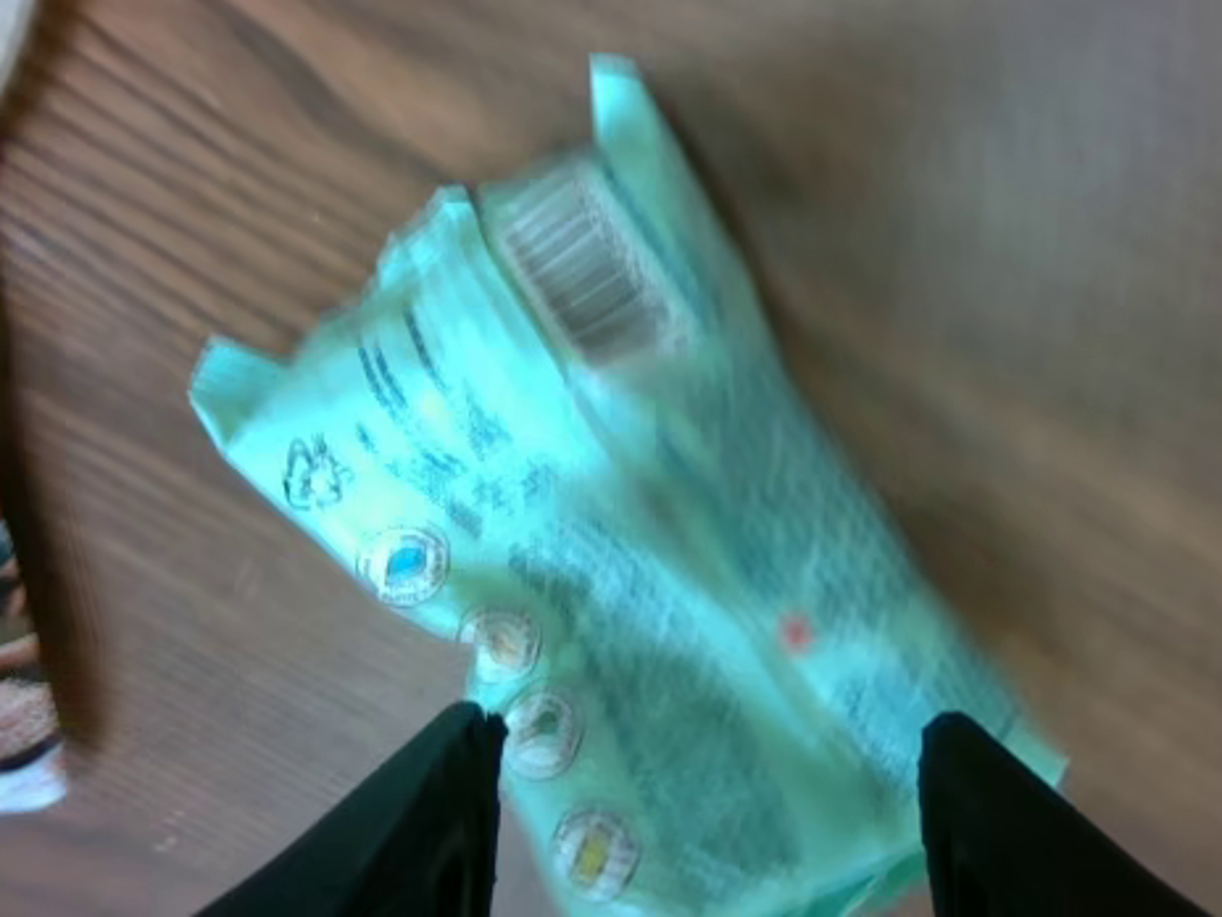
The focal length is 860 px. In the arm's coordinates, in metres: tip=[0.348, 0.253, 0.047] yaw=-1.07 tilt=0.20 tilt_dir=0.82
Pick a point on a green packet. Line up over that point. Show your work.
Green packet: pixel (662, 549)
Spot straight below the gripper: (746, 627)
Gap right in the picture ≈ -0.013 m
Gap up in the picture ≈ 0.013 m
Picture right, in the arm's axes = (cos(yaw), sin(yaw)) = (cos(-1.07), sin(-1.07)) = (0.480, -0.877)
Picture up, in the arm's axes = (-sin(yaw), cos(yaw)) = (0.877, 0.480)
Move = gap right × picture right + gap up × picture up = -0.013 × (0.480, -0.877) + 0.013 × (0.877, 0.480) = (0.005, 0.018) m
Goal = tip + move = (0.348, 0.253) + (0.005, 0.018) = (0.353, 0.271) m
Length of the move = √(0.005² + 0.018²) = 0.019 m
Lined up already (within 0.02 m)? 0.019 < 0.02, so yes
